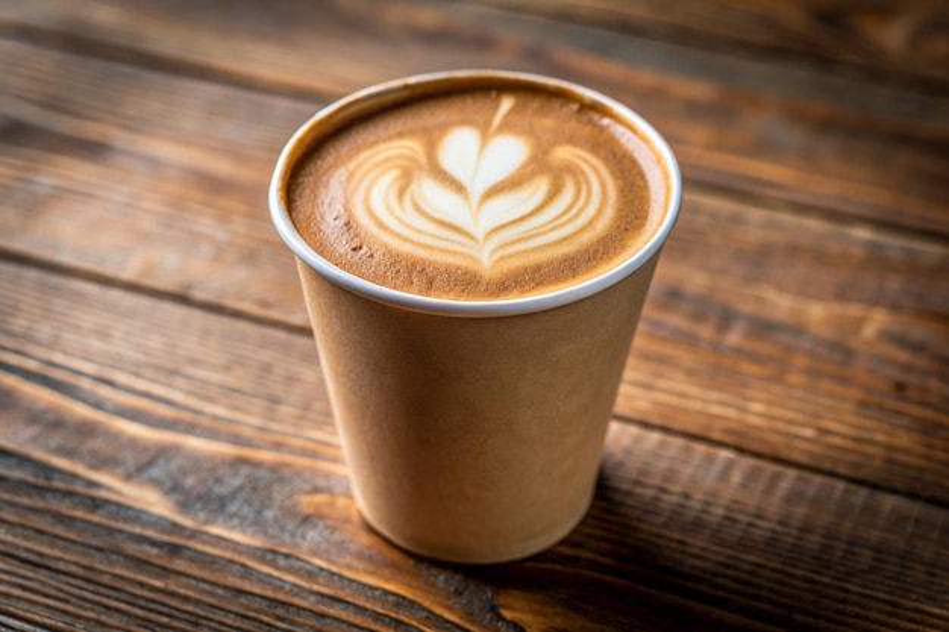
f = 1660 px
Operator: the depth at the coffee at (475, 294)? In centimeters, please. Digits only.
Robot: 33.4
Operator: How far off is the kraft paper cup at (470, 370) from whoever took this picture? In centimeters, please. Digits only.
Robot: 33.7
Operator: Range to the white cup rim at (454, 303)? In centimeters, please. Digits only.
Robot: 32.2
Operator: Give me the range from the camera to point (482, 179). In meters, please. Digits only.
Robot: 0.362
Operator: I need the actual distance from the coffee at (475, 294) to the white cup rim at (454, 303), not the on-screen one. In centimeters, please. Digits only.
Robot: 1.3
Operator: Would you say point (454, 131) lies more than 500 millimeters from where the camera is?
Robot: nope
